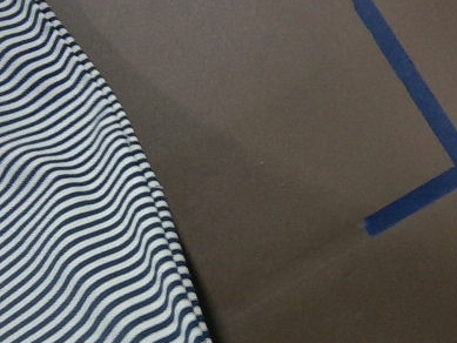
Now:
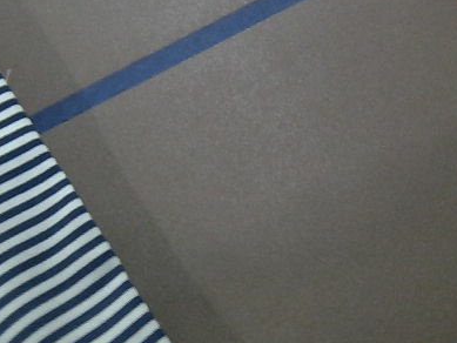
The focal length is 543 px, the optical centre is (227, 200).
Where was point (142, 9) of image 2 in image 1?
out of view
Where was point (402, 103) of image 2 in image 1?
out of view
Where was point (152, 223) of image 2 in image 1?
out of view
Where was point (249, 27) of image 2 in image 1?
out of view
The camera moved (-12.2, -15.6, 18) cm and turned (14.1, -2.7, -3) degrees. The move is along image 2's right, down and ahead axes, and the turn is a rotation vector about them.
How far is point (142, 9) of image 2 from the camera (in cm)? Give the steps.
In image 1: out of view, so can't triangulate
Depth by eye: about 22.7 cm
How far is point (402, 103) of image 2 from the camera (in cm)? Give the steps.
In image 1: out of view, so can't triangulate
Depth by eye: about 19.8 cm
